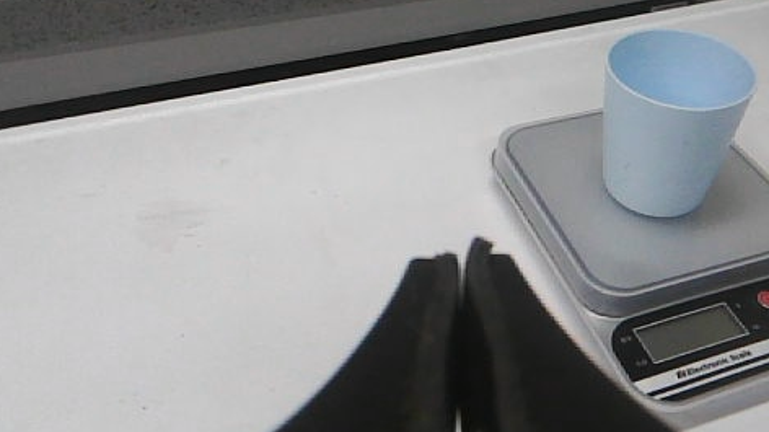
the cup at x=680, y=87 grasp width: 7 cm.
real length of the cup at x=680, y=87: 10 cm.
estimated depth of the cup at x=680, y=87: 44 cm.
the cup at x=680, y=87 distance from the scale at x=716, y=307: 12 cm.
